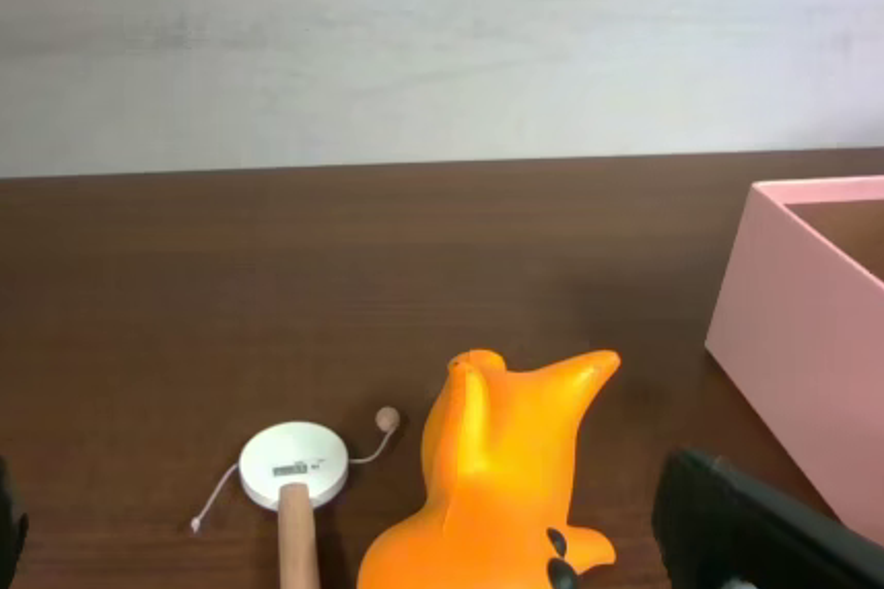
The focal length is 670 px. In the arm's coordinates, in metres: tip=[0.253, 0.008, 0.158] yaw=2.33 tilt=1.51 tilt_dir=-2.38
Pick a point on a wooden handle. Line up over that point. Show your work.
Wooden handle: at (297, 561)
Where the gripper would land: below the picture
Gap right in the picture: about -0.024 m
Gap up in the picture: about 0.098 m
Picture right, in the arm's axes = (cos(yaw), sin(yaw)) = (cos(2.33), sin(2.33)) = (-0.688, 0.725)
Picture up, in the arm's axes = (-sin(yaw), cos(yaw)) = (-0.725, -0.688)
Move = gap right * picture right + gap up * picture up = -0.024 * (-0.688, 0.725) + 0.098 * (-0.725, -0.688) = (-0.055, -0.085) m
Goal = tip + move = (0.253, 0.008) + (-0.055, -0.085) = (0.198, -0.077) m
Length of the move = sqrt((-0.055)^2 + (-0.085)^2) = 0.101 m
Lined up already (within 0.02 m)? 0.101 >= 0.02, so no
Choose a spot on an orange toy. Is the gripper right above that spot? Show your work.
Orange toy: at (487, 557)
Where the gripper would land: below the picture
Gap right in the picture: about 0.040 m
Gap up in the picture: about 0.067 m
Picture right, in the arm's axes = (cos(yaw), sin(yaw)) = (cos(2.33), sin(2.33)) = (-0.688, 0.725)
Picture up, in the arm's axes = (-sin(yaw), cos(yaw)) = (-0.725, -0.688)
Move = gap right * picture right + gap up * picture up = 0.040 * (-0.688, 0.725) + 0.067 * (-0.725, -0.688) = (-0.076, -0.017) m
Goal = tip + move = (0.253, 0.008) + (-0.076, -0.017) = (0.177, -0.009) m
Length of the move = sqrt((-0.076)^2 + (-0.017)^2) = 0.078 m
Lined up (within 0.02 m)? 0.078 >= 0.02, so no
